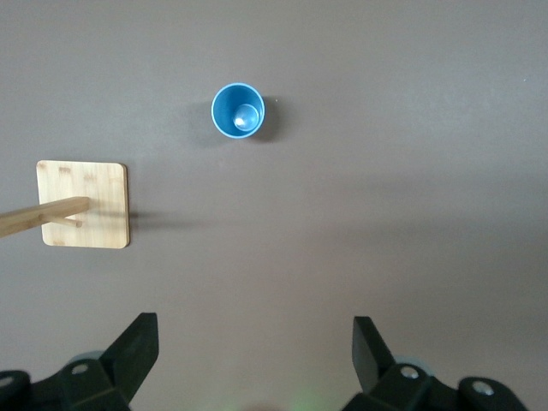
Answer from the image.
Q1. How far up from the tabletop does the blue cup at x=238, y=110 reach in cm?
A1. 9.0 cm.

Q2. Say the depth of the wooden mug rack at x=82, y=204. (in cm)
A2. 59.1 cm.

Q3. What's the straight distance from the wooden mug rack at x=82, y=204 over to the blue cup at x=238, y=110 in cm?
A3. 32.6 cm.

